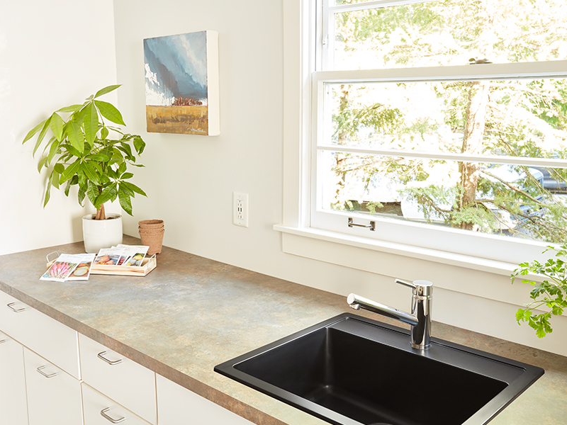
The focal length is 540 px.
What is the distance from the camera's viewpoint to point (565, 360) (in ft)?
4.16

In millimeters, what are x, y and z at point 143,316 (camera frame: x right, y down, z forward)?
(-402, 298, 1564)

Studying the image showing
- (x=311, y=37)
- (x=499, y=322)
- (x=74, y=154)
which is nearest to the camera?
(x=499, y=322)

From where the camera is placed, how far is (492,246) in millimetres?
1407

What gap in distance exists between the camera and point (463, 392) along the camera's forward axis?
49.2 inches

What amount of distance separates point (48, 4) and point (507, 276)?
2.05m

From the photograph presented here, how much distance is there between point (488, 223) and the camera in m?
1.43

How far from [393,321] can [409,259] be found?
0.60 feet

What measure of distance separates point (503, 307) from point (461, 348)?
0.52 feet

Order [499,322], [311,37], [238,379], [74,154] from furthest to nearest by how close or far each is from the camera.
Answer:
[74,154] → [311,37] → [499,322] → [238,379]

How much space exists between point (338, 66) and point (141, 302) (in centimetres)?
95

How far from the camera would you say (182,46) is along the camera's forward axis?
2.03 metres

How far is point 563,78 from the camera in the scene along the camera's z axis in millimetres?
1266

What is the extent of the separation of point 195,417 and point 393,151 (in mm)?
895

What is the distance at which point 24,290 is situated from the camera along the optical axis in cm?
178

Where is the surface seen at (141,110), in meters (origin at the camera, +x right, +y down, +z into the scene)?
(-0.62, -0.44, 2.36)

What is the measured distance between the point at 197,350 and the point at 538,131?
39.1 inches

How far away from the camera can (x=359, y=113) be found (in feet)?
5.45

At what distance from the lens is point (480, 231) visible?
145cm

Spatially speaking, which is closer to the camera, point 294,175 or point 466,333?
point 466,333

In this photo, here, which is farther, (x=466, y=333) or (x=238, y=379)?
(x=466, y=333)

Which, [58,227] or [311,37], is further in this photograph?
[58,227]

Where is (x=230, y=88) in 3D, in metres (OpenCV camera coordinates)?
(-0.19, -0.45, 1.96)
